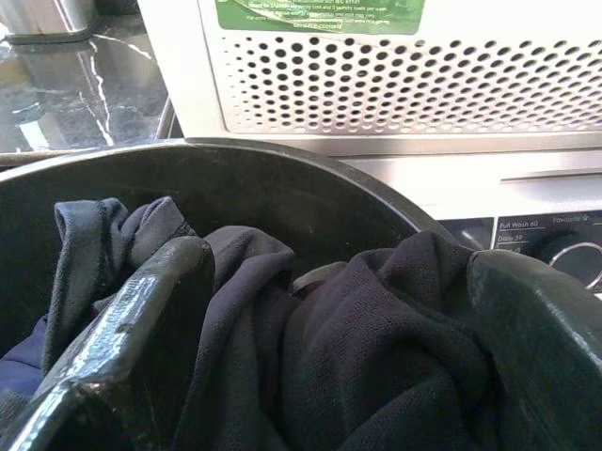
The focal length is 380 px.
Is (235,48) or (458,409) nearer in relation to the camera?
(458,409)

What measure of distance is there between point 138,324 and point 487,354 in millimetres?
83

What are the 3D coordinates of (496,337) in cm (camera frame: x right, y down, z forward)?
(4.2, 2.5, 8.6)

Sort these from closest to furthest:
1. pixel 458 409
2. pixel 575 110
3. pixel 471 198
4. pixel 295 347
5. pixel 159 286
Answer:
pixel 159 286 < pixel 458 409 < pixel 295 347 < pixel 575 110 < pixel 471 198

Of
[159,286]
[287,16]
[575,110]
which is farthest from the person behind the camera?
[575,110]

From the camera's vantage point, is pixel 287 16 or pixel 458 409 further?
pixel 287 16

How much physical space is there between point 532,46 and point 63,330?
230mm

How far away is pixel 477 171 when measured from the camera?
0.257 meters

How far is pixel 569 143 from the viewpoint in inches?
9.64

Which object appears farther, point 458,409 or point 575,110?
point 575,110

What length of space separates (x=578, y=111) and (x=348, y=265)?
0.592ft

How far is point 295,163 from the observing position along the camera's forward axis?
207 mm

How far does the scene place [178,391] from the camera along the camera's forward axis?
0.070m

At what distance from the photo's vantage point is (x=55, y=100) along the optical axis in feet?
1.135

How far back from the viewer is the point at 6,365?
18.1 cm

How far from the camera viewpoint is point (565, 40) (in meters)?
0.172

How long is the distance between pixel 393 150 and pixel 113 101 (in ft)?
0.851

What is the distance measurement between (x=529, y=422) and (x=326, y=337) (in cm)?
5.2

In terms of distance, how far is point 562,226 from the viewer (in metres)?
0.280

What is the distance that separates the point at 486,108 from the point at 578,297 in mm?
167

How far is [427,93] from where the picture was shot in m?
0.194

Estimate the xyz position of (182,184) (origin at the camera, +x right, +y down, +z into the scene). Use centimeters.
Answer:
(-7.5, -2.4, 22.8)

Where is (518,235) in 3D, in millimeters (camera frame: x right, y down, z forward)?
(154, 7, 281)
